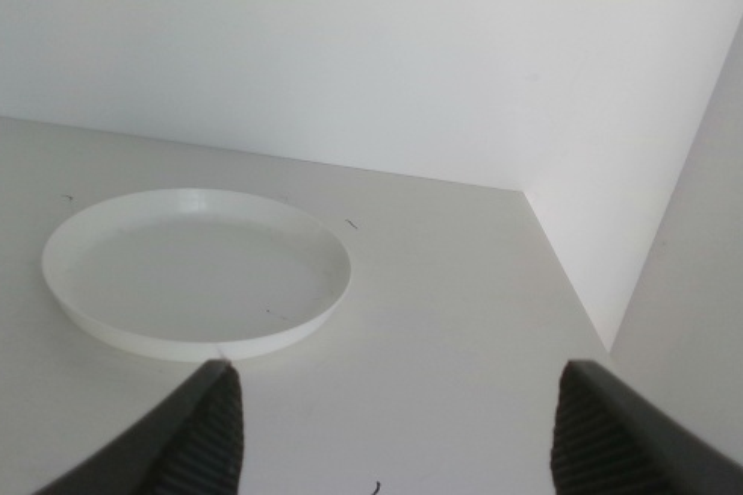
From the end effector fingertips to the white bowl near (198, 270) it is 35.0 cm.
